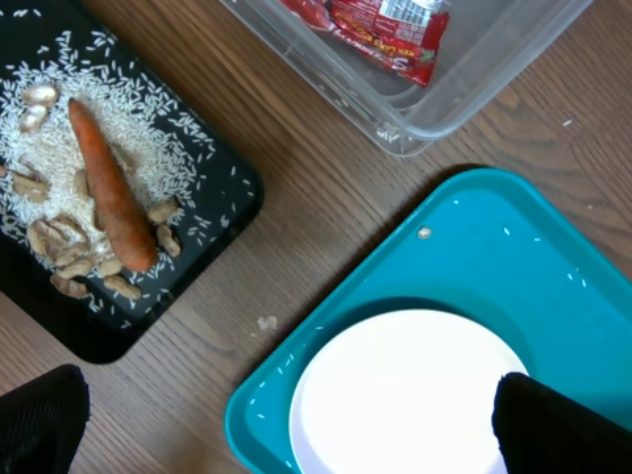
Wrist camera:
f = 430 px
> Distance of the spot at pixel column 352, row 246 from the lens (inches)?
12.8 in
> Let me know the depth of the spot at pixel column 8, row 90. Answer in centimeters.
29.8 cm
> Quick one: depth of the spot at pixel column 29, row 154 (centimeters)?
30.2 cm
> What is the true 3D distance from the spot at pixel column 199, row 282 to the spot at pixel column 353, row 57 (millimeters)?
200 mm
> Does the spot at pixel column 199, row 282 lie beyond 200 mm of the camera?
Yep
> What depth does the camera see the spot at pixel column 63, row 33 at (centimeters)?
29.2 cm
